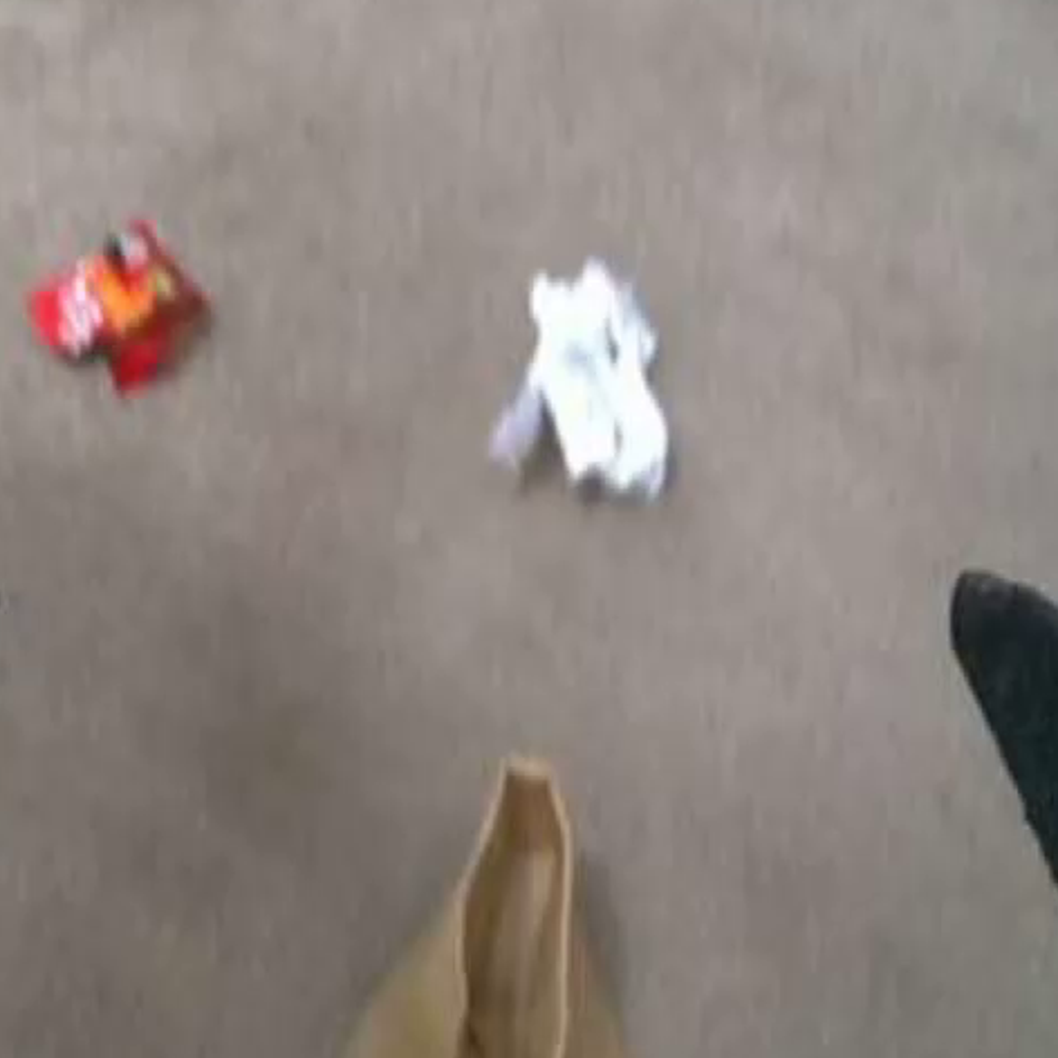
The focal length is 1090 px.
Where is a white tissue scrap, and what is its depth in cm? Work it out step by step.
Position in the image: (586, 379)
Opposite edges: (572, 482), (620, 282)
Size in pixels = sqrt((620 - 572)**2 + (482 - 282)**2) = 206 px
Real size ~ 9.0 cm
Distance = focal length * real size / size in pixels = 1090 * 9.0 / 206 = 47.6 cm
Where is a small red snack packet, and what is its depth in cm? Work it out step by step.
Position in the image: (128, 301)
Opposite edges: (79, 260), (162, 371)
Size in pixels = sqrt((162 - 79)**2 + (371 - 260)**2) = 139 px
Real size ~ 5.9 cm
Distance = focal length * real size / size in pixels = 1090 * 5.9 / 139 = 46.3 cm
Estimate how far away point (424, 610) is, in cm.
41.4
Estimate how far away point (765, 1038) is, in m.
0.336
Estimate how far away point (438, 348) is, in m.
0.485
